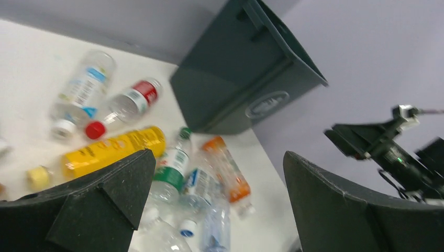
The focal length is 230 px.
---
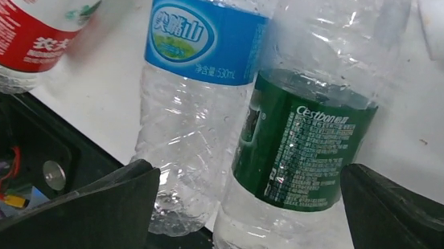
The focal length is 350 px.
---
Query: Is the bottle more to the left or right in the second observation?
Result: right
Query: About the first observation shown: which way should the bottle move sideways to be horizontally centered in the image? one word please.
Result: right
